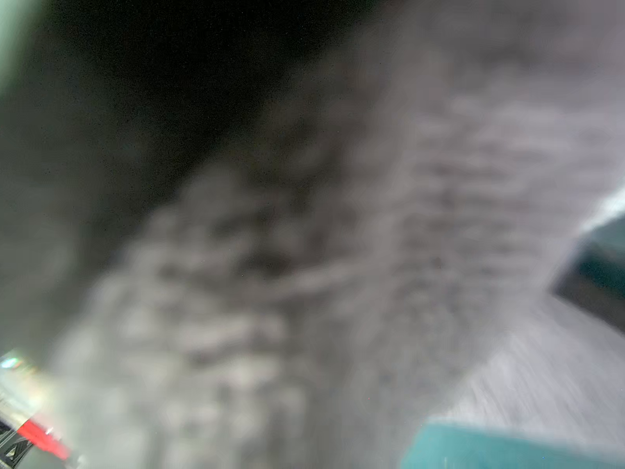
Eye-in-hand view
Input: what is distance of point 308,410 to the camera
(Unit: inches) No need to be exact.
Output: Around 2 inches
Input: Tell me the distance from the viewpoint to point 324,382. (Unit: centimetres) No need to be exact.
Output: Around 6 centimetres
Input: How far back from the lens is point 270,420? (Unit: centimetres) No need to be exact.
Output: Around 5 centimetres
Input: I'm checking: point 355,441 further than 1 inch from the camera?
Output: Yes
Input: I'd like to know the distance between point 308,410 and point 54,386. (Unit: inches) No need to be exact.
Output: Around 2 inches
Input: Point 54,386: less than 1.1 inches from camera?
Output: No
